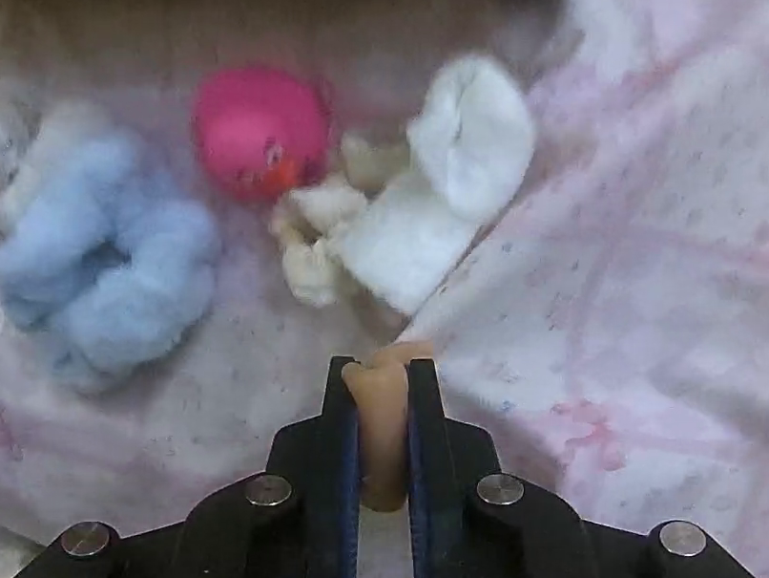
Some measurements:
[request] A time-of-flight sensor at the camera times light round trips. Which gives the shorter round trip: the cream scrunchie near (318, 237) or the peach foam roll?
[reply] The peach foam roll
[request] If this photo were rotated 180 degrees, would the blue fluffy scrunchie near (103, 237) end up to the right or left of the white sock near (465, 157)?
[reply] Right
[request] To pass between the blue fluffy scrunchie near (103, 237) and the white sock near (465, 157) without going around either, which side of the blue fluffy scrunchie near (103, 237) should the fingers skim past, left or right?
[reply] Right
[request] Moving at the same steady speed straight from the camera, which could the gripper reach last, the peach foam roll or the blue fluffy scrunchie near (103, 237)?
[reply] The blue fluffy scrunchie
[request] To get the pink rubber duck more centred, should the arm rotate the camera a bit right?
[reply] No
[request] If the pink rubber duck is handed over to where the peach foam roll sits, which way does it travel in the image, right or left?
[reply] Right
